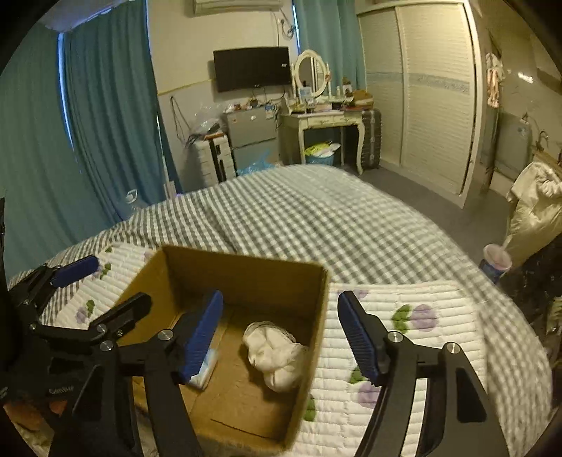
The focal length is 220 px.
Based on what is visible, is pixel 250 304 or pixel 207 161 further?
pixel 207 161

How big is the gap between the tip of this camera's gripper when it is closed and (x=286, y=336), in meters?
0.146

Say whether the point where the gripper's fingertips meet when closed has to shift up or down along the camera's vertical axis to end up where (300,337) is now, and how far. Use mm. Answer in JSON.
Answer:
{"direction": "down", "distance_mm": 93}

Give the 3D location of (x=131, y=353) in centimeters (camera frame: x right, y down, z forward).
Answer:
(-6.2, 4.9, 6.5)

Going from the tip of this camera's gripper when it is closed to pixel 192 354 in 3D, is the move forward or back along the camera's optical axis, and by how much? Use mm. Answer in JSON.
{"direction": "back", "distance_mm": 56}

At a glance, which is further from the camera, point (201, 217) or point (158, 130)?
point (158, 130)

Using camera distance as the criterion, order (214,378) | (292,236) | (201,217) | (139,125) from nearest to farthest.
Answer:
(214,378), (292,236), (201,217), (139,125)

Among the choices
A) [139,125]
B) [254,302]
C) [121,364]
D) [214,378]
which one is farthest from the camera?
[139,125]

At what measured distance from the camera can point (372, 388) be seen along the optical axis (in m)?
0.188

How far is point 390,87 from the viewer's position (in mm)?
1702

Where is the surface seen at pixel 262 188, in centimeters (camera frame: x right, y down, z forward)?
(-4.6, -12.1, 55.0)

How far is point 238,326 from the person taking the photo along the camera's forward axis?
0.278 m

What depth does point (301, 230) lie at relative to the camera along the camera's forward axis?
0.412m

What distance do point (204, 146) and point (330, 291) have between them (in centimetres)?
154.5

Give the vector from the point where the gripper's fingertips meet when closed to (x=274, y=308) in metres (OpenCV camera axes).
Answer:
(-0.009, 0.061, 0.149)

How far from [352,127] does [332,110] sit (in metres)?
0.326

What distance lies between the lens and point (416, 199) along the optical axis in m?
1.666

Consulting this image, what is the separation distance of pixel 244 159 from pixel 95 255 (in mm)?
1496

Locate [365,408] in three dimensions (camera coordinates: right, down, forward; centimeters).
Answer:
(9.5, 19.2, 17.0)

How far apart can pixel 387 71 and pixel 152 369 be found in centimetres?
269.3

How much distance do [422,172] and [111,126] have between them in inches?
121.22

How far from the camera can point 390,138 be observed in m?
2.057

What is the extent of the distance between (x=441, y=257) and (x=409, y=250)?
65 mm

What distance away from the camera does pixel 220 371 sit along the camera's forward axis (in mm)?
227

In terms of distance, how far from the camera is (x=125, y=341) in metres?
0.187

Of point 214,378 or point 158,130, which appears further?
point 158,130

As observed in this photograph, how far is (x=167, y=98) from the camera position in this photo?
4.820ft
